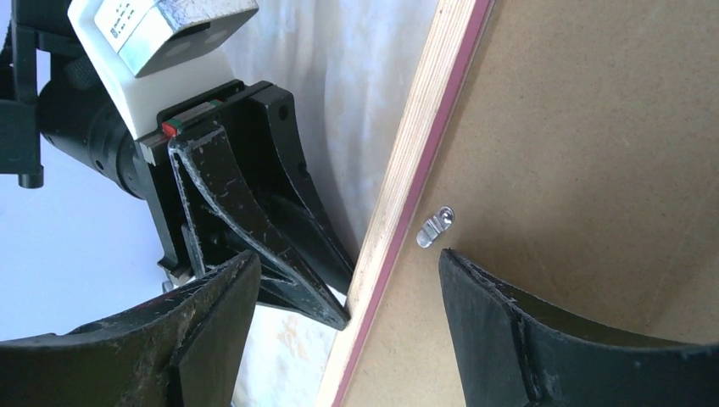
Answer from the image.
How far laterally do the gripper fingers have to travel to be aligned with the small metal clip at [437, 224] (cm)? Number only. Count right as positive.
3.7
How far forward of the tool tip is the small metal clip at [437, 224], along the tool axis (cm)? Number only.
1.4
